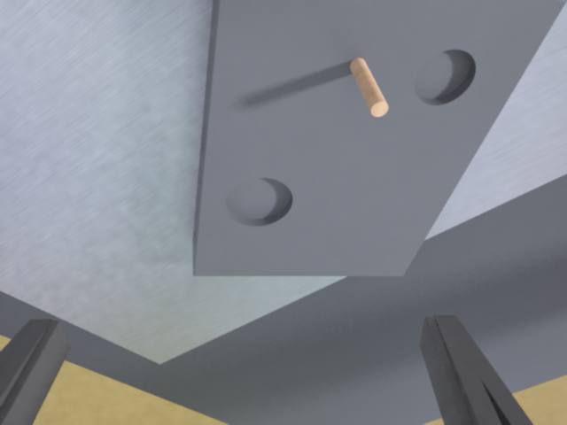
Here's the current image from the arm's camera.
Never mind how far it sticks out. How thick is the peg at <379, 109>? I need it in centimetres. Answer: 0.5
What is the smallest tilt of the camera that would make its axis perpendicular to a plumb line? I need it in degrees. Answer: 43
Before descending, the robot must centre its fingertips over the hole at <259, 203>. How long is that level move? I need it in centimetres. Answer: 4.8
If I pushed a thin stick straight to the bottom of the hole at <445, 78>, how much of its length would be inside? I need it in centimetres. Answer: 0.4
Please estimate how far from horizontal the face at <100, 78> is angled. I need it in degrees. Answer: 0
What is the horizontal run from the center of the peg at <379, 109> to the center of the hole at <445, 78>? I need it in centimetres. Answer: 3.2
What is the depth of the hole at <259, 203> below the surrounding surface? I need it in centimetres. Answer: 0.4
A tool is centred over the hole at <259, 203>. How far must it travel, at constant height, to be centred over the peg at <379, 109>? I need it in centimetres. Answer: 6.8
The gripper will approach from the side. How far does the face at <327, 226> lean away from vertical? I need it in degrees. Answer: 90
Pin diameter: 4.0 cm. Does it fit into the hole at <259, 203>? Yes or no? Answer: No
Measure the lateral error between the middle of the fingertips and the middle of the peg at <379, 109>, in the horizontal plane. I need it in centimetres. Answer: 4.6
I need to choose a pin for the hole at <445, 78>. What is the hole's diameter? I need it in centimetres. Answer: 2.1
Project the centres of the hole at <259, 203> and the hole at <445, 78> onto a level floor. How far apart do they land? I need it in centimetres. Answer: 8.3
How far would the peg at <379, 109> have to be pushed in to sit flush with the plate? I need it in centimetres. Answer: 2.5
